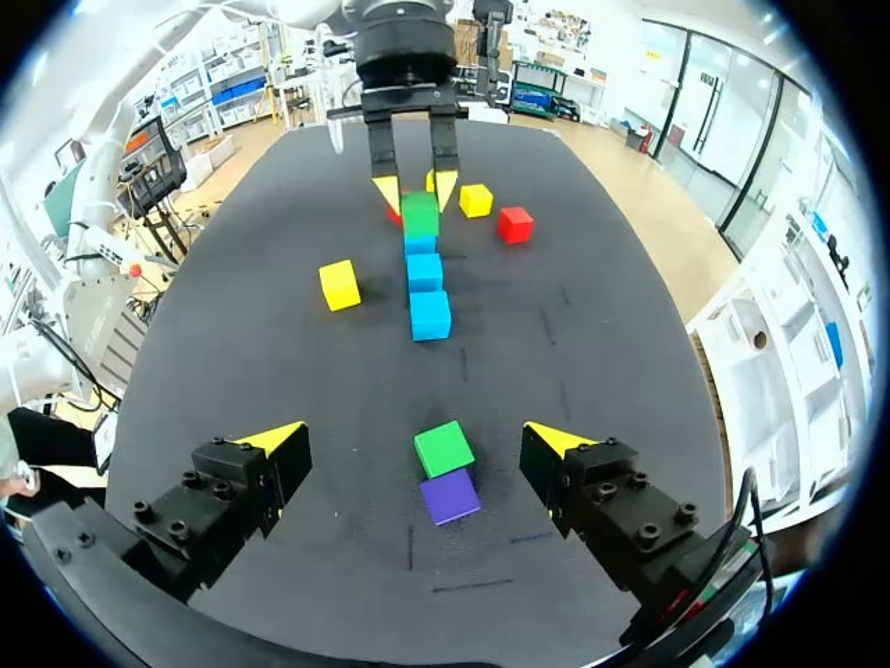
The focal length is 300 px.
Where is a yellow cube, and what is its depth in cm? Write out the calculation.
Location: (338, 277)
Edge pixels: (333, 264), (346, 306)
Size in the image = sqrt((346 - 333)^2 + (306 - 264)^2) = 44 px
True size ≈ 4.0 cm
Depth = focal length * true size / size in the image = 300 * 4.0 / 44 = 27.3 cm
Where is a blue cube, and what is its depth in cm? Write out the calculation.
Location: (431, 312)
Edge pixels: (429, 293), (432, 339)
Size in the image = sqrt((432 - 429)^2 + (339 - 293)^2) = 46 px
True size ≈ 3.8 cm
Depth = focal length * true size / size in the image = 300 * 3.8 / 46 = 24.8 cm
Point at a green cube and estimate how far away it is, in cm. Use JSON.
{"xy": [442, 448], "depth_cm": 17.4}
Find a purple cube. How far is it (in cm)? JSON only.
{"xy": [449, 494], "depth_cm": 15.7}
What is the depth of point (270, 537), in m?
0.15
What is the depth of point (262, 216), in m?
0.36
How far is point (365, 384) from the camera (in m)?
0.23
